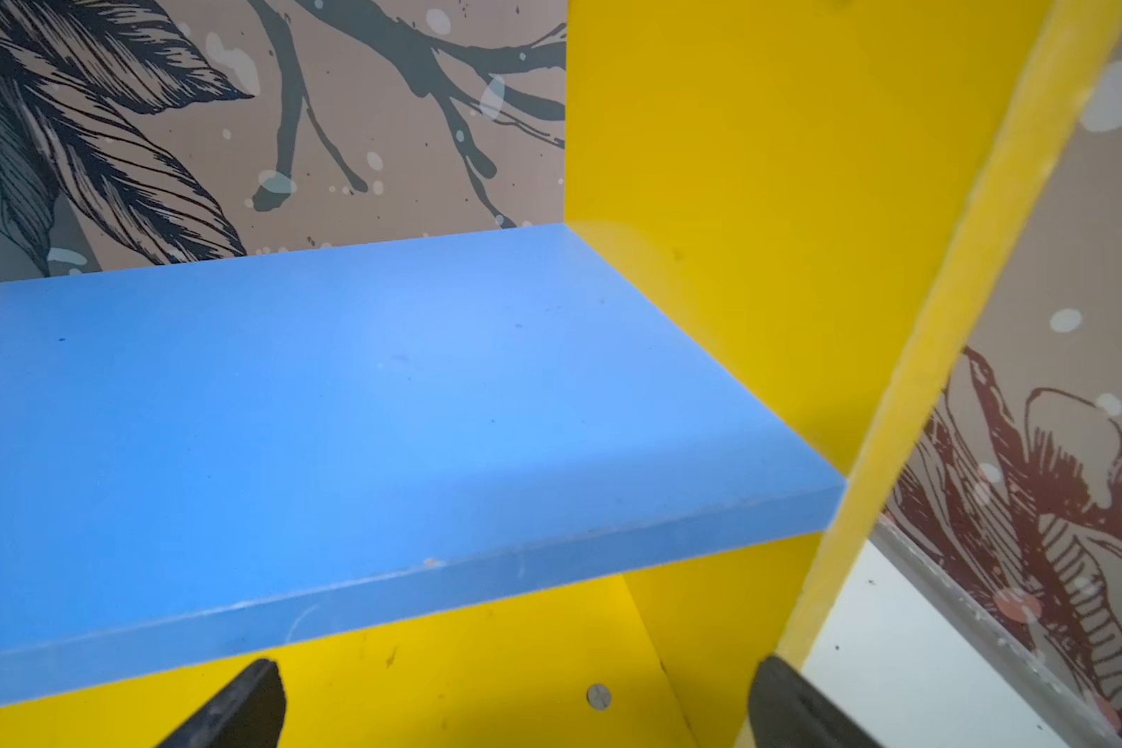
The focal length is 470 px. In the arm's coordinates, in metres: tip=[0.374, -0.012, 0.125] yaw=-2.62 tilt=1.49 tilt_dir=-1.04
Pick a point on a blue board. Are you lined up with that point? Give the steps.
Blue board: pixel (166, 468)
Spot straight below the gripper: (512, 679)
Offset right in the picture ≈ -0.076 m
Offset up in the picture ≈ 0.030 m
Picture right, in the arm's axes = (cos(yaw), sin(yaw)) = (cos(-2.62), sin(-2.62)) = (-0.867, -0.498)
Picture up, in the arm's axes = (-sin(yaw), cos(yaw)) = (0.498, -0.867)
Move = offset right · picture right + offset up · picture up = -0.076 · (-0.867, -0.498) + 0.030 · (0.498, -0.867) = (0.081, 0.012) m
New position = tip + move = (0.374, -0.012) + (0.081, 0.012) = (0.455, 0.000) m
Length of the move = √(0.081² + 0.012²) = 0.082 m
Lined up (within 0.02 m)? 0.082 ≥ 0.02, so no
